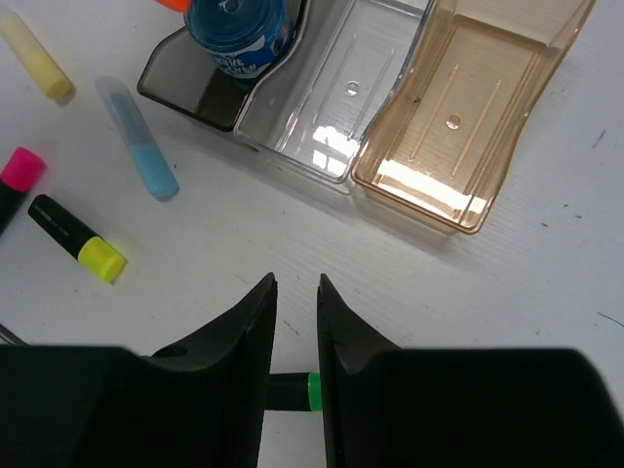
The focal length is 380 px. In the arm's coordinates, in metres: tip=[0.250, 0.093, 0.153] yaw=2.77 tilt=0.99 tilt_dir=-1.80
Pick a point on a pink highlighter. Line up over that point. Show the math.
Pink highlighter: pixel (24, 168)
Where the gripper would land: (342, 278)
Offset right in the picture: about -0.285 m
Offset up in the picture: about 0.094 m
Picture right, in the arm's axes = (cos(yaw), sin(yaw)) = (cos(2.77), sin(2.77)) = (-0.932, 0.363)
Picture up, in the arm's axes = (-sin(yaw), cos(yaw)) = (-0.363, -0.932)
Move = offset right * picture right + offset up * picture up = -0.285 * (-0.932, 0.363) + 0.094 * (-0.363, -0.932) = (0.231, -0.191) m
Target = tip + move = (0.250, 0.093) + (0.231, -0.191) = (0.481, -0.098) m
Distance to move = sqrt(0.231^2 + (-0.191)^2) = 0.300 m
Already lined up (within 0.02 m)? 0.300 >= 0.02, so no
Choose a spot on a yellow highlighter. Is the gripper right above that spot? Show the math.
Yellow highlighter: pixel (44, 70)
Where the gripper would land: (342, 278)
Offset right in the picture: about -0.264 m
Offset up in the picture: about 0.179 m
Picture right, in the arm's axes = (cos(yaw), sin(yaw)) = (cos(2.77), sin(2.77)) = (-0.932, 0.363)
Picture up, in the arm's axes = (-sin(yaw), cos(yaw)) = (-0.363, -0.932)
Move = offset right * picture right + offset up * picture up = -0.264 * (-0.932, 0.363) + 0.179 * (-0.363, -0.932) = (0.181, -0.263) m
Target = tip + move = (0.250, 0.093) + (0.181, -0.263) = (0.431, -0.170) m
Distance to move = sqrt(0.181^2 + (-0.263)^2) = 0.319 m
Lined up (within 0.02 m)? 0.319 >= 0.02, so no
